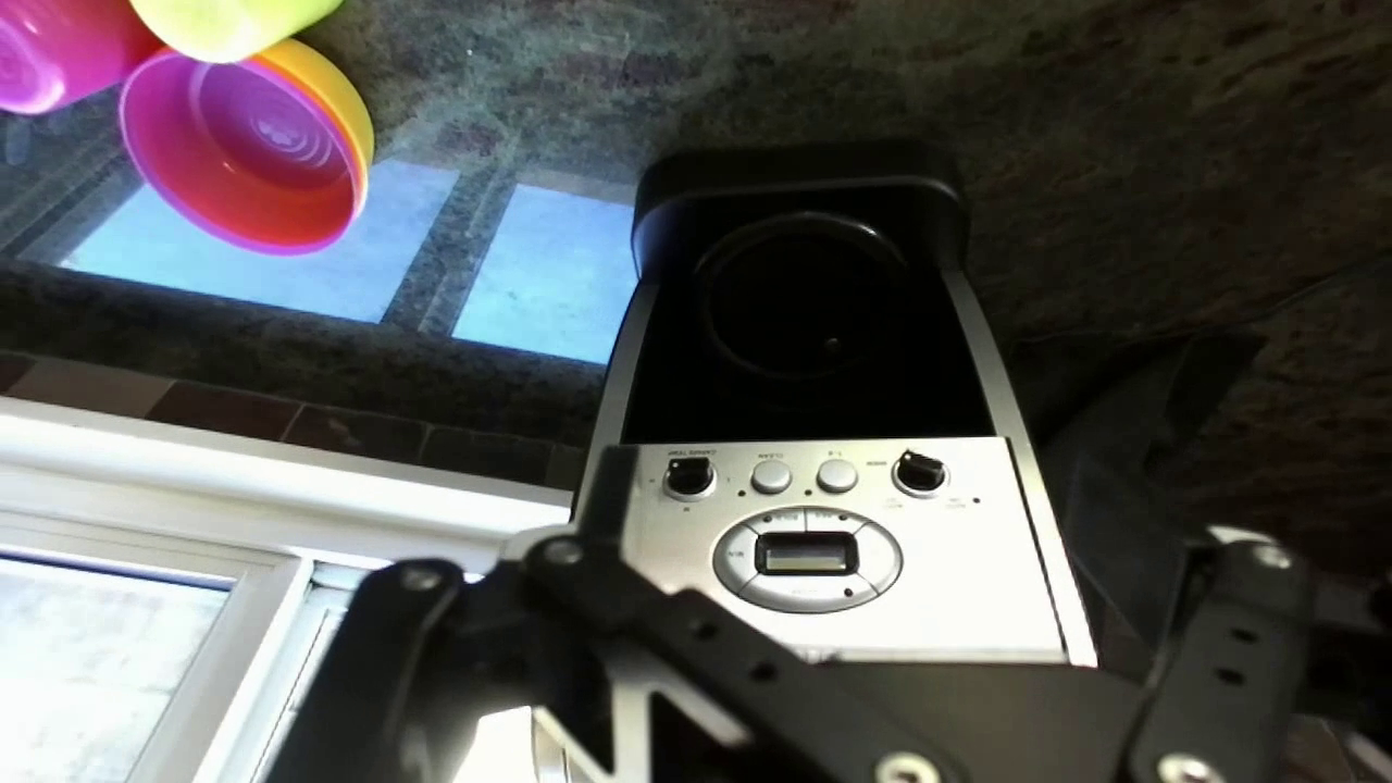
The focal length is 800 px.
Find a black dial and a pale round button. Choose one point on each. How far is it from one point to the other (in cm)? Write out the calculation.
Black dial: at (920, 474), depth ~ 28.9 cm
Pale round button: at (770, 480), depth ~ 29.1 cm
Difference across the image ~ 5.4 cm
Depth difference = 29.1 - 28.9 = 0.2 cm
Distance = sqrt(difference across the image**2 + depth difference**2) = sqrt(5.4**2 + 0.2**2) = 5.4 cm
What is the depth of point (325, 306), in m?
0.579
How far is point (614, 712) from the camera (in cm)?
10.0
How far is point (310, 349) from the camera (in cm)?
60.9
